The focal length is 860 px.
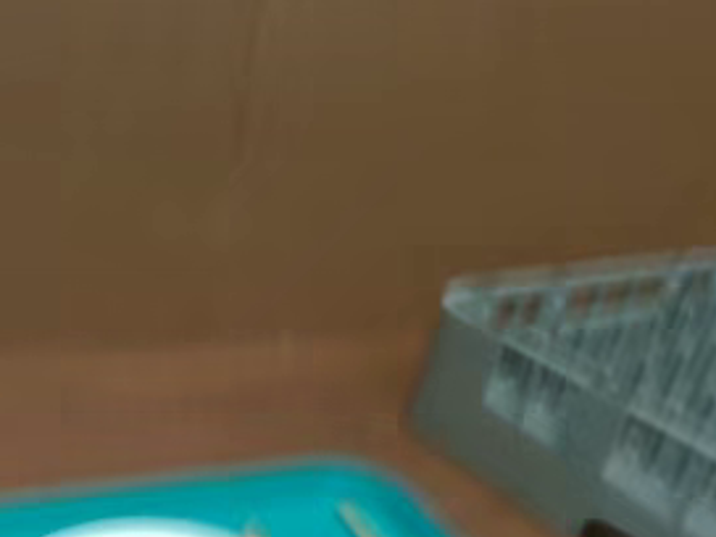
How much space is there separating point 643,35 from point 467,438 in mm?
451

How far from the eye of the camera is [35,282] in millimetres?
625

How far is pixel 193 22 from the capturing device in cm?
61.3

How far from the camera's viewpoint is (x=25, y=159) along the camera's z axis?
0.58 meters

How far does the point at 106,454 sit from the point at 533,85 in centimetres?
50.5

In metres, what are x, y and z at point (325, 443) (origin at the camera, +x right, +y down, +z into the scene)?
(-0.025, 0.123, 0.598)

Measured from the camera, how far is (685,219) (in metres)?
0.99

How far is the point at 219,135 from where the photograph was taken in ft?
2.16

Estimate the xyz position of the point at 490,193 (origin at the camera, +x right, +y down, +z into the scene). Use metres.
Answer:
(0.119, -0.069, 0.832)

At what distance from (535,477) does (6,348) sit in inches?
15.12

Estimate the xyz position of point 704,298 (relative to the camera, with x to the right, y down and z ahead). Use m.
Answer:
(0.334, 0.031, 0.899)

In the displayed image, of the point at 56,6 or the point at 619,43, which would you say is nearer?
the point at 56,6

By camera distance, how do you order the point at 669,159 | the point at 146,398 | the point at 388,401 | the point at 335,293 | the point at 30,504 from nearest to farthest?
the point at 30,504 → the point at 146,398 → the point at 388,401 → the point at 335,293 → the point at 669,159

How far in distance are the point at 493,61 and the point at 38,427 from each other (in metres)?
0.49

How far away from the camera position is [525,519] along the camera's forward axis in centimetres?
57.5

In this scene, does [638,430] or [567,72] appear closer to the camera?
[638,430]

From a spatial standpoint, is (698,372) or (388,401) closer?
(388,401)

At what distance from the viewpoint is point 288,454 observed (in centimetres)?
57.5

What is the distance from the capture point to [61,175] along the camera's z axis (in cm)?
60.4

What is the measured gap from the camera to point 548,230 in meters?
0.89

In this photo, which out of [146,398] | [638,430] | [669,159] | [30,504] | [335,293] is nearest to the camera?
[30,504]

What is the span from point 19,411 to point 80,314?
13.5 cm

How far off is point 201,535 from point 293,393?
0.732ft
